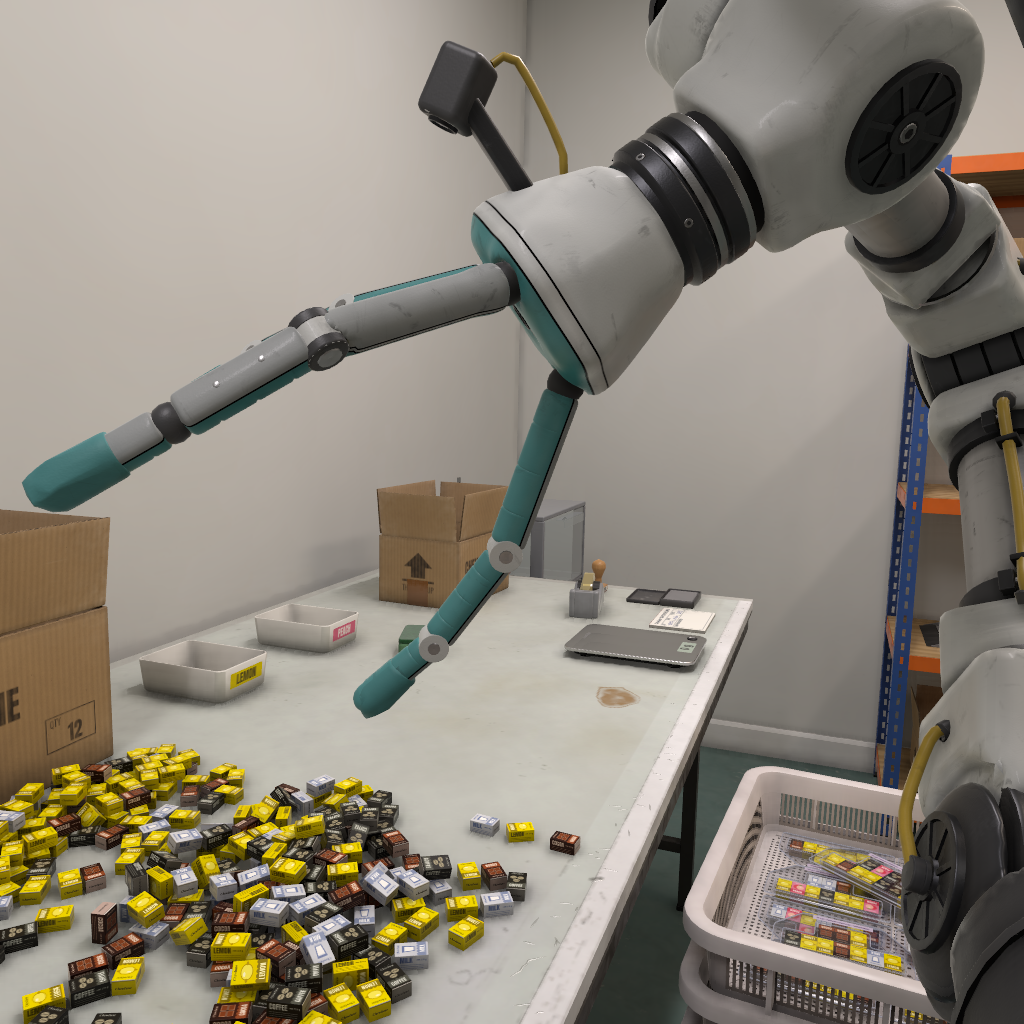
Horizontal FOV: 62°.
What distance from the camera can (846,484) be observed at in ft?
8.897

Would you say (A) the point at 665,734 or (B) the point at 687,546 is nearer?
(A) the point at 665,734

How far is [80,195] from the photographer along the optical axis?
1.278 m

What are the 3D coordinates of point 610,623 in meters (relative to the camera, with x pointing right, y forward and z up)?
(0.191, 1.664, -0.217)

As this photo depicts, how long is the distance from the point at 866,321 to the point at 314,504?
179.0 cm

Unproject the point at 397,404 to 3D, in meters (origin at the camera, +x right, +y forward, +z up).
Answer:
(-0.299, 2.236, 0.281)

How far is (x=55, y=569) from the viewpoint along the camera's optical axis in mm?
910

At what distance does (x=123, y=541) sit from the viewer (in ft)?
4.594

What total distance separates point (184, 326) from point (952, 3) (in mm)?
1420

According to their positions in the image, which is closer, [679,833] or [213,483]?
[213,483]

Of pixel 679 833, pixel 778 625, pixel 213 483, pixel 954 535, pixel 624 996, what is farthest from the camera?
pixel 778 625

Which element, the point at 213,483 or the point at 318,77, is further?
the point at 318,77

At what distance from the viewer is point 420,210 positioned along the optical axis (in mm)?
2283

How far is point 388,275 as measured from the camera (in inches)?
84.55

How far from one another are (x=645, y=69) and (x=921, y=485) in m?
1.608

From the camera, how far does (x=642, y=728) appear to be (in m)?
1.134

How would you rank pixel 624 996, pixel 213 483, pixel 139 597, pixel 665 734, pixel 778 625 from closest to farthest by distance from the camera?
1. pixel 665 734
2. pixel 139 597
3. pixel 213 483
4. pixel 624 996
5. pixel 778 625

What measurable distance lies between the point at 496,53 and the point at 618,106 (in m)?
0.436

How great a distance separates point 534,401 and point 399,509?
4.561ft

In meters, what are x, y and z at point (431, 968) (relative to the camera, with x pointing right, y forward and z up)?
(-0.061, 0.649, -0.346)

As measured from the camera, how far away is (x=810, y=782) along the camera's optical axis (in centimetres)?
119.3

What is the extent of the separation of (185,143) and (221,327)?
314mm

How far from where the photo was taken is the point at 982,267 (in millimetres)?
503
